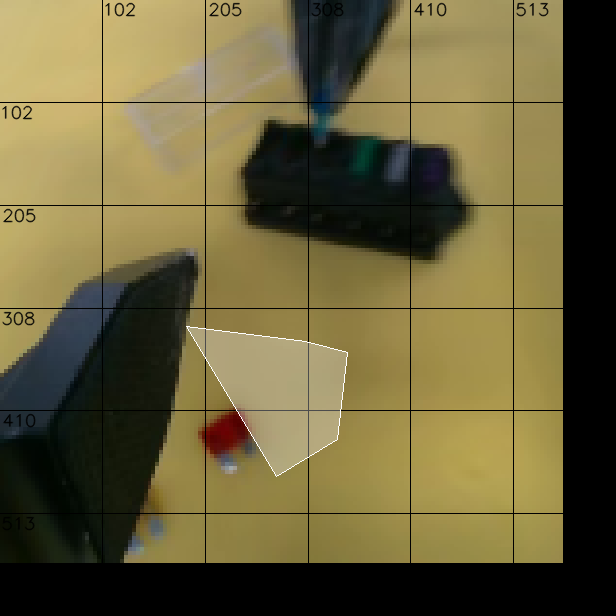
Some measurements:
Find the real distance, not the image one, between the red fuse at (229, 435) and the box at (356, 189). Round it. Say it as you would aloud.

Eleven centimetres.

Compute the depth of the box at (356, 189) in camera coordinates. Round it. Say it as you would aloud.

Twenty-three centimetres.

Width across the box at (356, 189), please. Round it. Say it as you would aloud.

Five centimetres.

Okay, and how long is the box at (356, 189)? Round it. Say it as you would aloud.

Ten centimetres.

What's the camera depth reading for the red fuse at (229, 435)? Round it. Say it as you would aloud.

Twenty-one centimetres.

